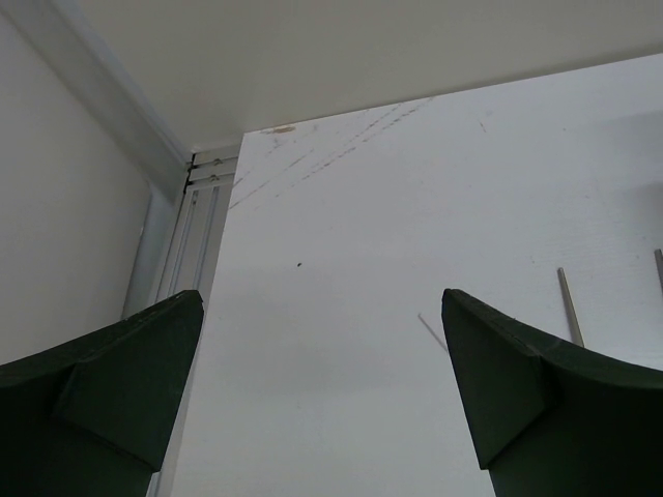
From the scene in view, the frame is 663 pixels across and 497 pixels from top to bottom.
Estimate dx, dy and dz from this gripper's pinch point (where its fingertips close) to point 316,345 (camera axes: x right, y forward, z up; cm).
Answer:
(-1.0, 20.4, -6.3)

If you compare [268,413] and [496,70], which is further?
[496,70]

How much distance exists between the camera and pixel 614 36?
1.393ft

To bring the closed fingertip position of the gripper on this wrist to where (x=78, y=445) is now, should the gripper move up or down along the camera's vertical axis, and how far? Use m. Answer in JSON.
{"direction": "down", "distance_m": 0.022}

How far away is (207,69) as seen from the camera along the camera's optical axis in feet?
1.503

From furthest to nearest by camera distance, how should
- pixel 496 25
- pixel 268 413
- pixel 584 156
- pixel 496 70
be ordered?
pixel 496 70 → pixel 496 25 → pixel 584 156 → pixel 268 413

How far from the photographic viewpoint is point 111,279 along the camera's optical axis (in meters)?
0.486

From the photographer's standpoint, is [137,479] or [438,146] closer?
[137,479]

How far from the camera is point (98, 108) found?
0.510m

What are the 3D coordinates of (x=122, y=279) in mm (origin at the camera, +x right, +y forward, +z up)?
(-267, 509, -31)

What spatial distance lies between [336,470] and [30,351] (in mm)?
295

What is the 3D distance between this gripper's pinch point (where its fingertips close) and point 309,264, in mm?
252

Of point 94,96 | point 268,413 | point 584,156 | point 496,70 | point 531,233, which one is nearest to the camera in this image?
point 268,413

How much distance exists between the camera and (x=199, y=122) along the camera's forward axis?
52.3cm

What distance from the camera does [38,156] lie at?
0.411 metres

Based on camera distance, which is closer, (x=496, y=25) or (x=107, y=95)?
(x=496, y=25)

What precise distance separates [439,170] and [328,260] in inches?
5.92

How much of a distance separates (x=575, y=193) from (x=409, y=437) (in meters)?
0.263

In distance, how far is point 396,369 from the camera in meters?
0.325

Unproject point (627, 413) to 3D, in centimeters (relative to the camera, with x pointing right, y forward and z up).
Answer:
(4.0, 5.5, -2.2)

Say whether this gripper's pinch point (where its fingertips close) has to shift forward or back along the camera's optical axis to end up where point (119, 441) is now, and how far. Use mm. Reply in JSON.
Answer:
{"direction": "back", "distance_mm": 55}

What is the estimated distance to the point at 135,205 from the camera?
0.562 m

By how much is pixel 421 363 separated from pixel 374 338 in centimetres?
4.4

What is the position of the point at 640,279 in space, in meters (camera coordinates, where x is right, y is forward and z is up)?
(0.240, 0.314, -0.019)

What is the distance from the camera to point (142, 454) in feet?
0.347

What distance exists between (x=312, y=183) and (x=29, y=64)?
32.4 cm

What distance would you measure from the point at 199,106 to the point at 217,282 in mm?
234
